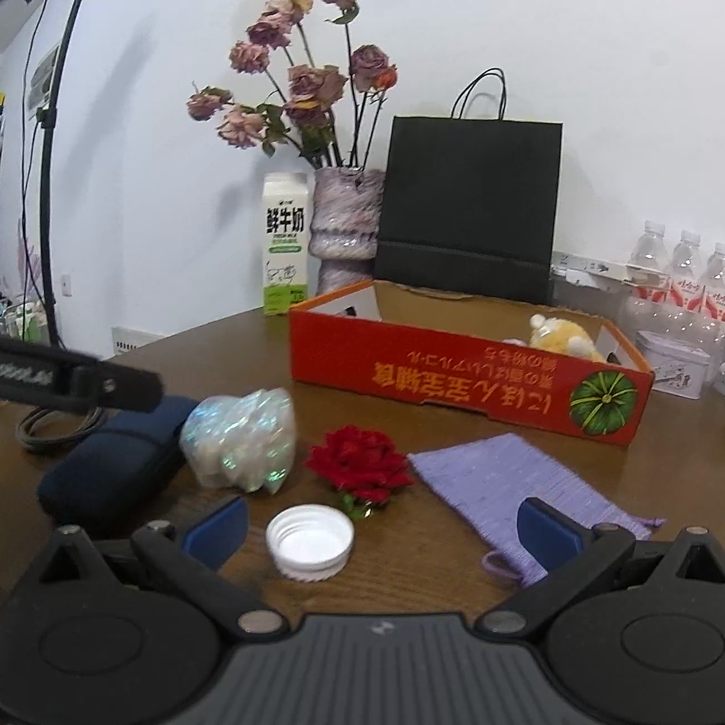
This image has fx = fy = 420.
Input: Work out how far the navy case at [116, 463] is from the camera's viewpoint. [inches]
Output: roughly 8.1 inches
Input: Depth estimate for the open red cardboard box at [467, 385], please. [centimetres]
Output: roughly 34.5 centimetres
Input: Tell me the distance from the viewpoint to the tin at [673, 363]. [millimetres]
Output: roughly 445 millimetres
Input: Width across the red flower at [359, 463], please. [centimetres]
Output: roughly 5.3 centimetres
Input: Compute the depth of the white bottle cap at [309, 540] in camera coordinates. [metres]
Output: roughly 0.186 metres
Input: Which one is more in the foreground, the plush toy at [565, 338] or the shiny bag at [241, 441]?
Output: the shiny bag
